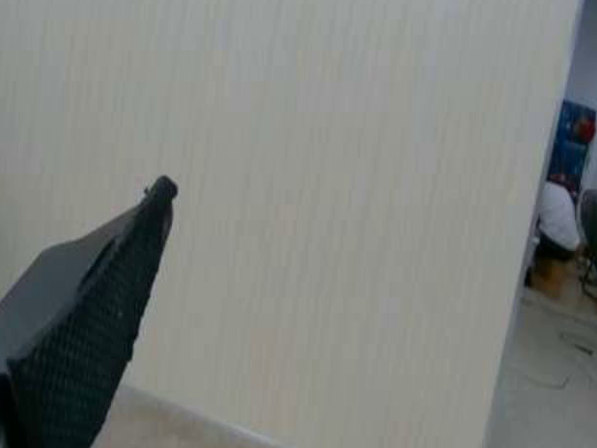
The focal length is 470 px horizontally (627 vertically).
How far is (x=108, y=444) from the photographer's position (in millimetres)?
882

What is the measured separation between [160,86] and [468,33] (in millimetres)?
605

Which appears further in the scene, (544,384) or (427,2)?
(544,384)

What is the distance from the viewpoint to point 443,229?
89.8cm

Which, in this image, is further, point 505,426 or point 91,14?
point 505,426

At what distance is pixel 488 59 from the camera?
85.9 centimetres

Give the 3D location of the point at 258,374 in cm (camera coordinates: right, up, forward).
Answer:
(-7.9, -23.0, 98.3)

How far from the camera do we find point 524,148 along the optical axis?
86.1 cm

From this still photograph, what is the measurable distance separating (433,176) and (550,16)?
30.9cm

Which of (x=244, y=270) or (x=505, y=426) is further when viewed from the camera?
(x=505, y=426)

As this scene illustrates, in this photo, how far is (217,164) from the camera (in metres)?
0.963

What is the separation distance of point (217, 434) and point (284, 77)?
1.811 ft

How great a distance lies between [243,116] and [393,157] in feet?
0.986

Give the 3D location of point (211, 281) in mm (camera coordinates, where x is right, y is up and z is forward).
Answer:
(-175, -88, 985)

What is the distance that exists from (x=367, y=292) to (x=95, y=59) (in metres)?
0.649

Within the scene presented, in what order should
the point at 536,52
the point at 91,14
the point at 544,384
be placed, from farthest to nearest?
the point at 544,384 > the point at 91,14 > the point at 536,52

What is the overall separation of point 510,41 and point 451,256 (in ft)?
1.068

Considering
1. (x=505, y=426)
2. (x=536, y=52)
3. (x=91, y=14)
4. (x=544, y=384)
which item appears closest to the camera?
(x=536, y=52)

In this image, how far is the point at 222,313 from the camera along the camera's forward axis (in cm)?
98.6

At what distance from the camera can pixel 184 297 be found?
3.273 ft

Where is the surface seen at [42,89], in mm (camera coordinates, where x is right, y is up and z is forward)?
(-518, 207, 1011)

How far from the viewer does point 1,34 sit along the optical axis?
1.016 m

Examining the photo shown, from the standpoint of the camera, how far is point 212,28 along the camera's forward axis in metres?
0.943
